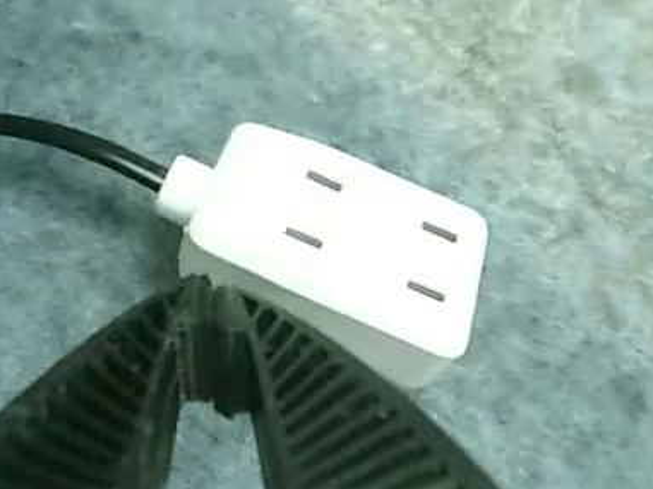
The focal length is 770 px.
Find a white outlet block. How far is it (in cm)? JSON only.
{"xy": [338, 261], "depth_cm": 12.6}
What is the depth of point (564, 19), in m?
0.153
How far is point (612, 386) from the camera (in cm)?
15.2
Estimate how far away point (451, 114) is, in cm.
15.2
